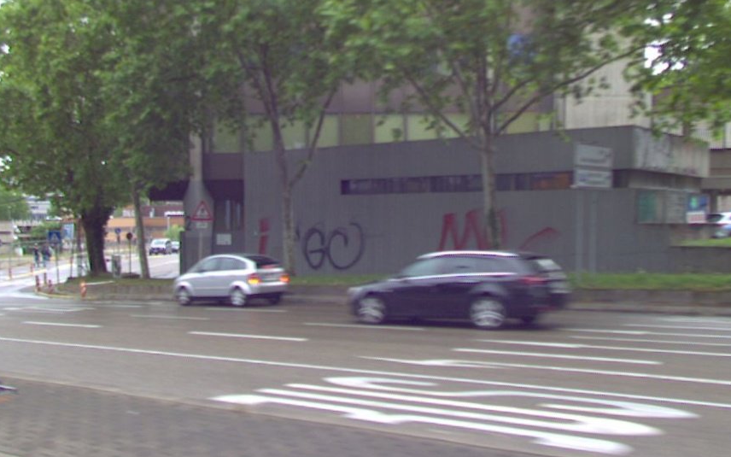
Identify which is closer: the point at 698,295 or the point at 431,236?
the point at 698,295

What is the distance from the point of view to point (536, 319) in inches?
611

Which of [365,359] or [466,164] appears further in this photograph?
[466,164]

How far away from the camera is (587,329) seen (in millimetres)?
16377

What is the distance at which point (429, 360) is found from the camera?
1140 centimetres

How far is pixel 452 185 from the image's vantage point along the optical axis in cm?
3185

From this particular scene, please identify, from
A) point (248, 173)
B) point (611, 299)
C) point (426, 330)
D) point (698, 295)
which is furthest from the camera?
point (248, 173)

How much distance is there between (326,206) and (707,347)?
23379 mm

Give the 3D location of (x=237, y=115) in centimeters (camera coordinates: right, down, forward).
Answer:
(-500, -430, 3335)

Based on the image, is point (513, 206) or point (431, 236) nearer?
point (513, 206)

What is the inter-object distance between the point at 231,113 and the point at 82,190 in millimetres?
6838

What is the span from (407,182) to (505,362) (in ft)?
72.8

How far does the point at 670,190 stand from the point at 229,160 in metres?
21.1

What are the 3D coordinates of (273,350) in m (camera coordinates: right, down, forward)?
(-1.40, 1.81, 12.87)

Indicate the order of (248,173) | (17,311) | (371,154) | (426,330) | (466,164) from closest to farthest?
(426,330)
(17,311)
(466,164)
(371,154)
(248,173)

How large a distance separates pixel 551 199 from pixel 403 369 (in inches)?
773

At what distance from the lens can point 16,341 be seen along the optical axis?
15.3 meters

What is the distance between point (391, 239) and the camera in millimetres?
33051

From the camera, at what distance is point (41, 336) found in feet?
54.5

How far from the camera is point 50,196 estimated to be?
47155 mm

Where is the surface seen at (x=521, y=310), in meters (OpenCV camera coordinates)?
(2.82, 1.45, 15.58)

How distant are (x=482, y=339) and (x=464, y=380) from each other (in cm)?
537

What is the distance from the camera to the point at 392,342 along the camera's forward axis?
14.4 m
